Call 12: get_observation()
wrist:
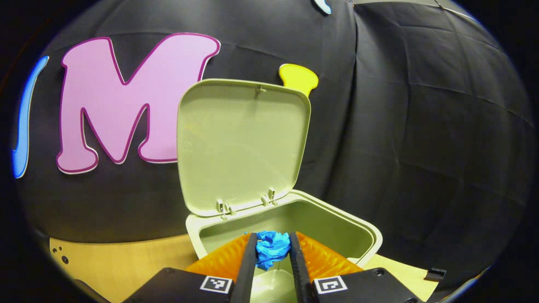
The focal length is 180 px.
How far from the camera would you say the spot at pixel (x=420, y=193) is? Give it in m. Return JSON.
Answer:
{"value_m": 0.519}
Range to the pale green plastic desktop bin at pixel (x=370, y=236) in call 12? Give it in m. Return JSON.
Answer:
{"value_m": 0.181}
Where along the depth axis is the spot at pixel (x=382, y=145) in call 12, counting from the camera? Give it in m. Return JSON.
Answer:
{"value_m": 0.664}
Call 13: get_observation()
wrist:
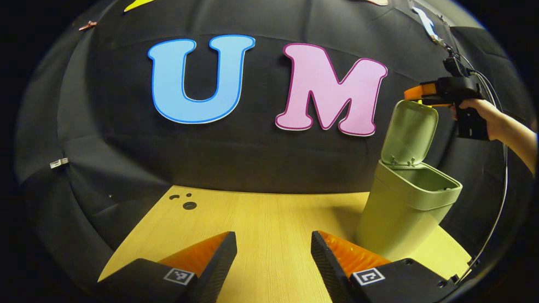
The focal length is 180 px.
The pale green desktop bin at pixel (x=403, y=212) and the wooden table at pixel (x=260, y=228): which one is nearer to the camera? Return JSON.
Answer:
{"value": "pale green desktop bin"}
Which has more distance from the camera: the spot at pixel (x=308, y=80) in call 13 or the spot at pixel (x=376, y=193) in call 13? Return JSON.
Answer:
{"value": "spot at pixel (x=308, y=80) in call 13"}
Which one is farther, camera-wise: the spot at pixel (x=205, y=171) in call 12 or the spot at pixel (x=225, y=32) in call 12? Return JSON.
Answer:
{"value": "spot at pixel (x=225, y=32) in call 12"}
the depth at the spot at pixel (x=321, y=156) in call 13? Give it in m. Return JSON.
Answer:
{"value_m": 0.583}
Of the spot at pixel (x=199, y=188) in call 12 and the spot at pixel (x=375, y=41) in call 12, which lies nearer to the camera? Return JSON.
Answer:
{"value": "spot at pixel (x=199, y=188) in call 12"}
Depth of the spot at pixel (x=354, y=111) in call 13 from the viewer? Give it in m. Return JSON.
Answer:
{"value_m": 0.509}
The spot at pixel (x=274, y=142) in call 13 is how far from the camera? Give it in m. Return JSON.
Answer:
{"value_m": 0.545}
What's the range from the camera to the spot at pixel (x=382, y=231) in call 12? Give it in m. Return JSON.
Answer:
{"value_m": 0.601}
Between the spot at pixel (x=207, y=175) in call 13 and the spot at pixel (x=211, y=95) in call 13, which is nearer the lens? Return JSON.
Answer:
{"value": "spot at pixel (x=211, y=95) in call 13"}
